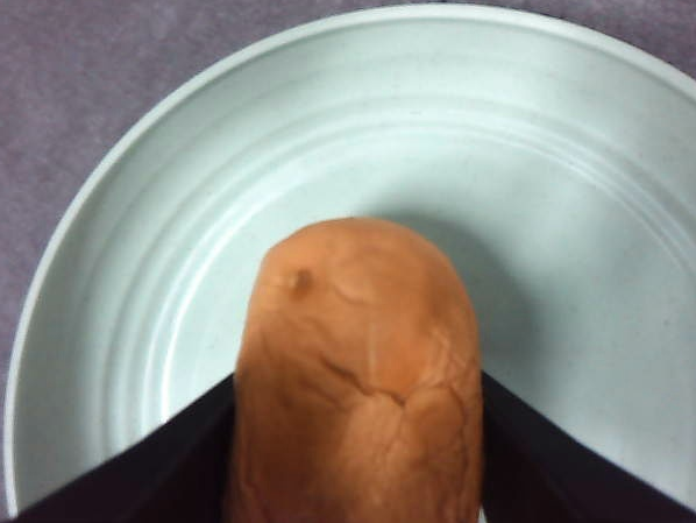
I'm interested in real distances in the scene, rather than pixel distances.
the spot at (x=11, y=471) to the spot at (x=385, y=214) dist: 12 centimetres
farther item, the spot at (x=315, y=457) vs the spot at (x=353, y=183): the spot at (x=353, y=183)
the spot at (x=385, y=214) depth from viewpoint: 14 centimetres
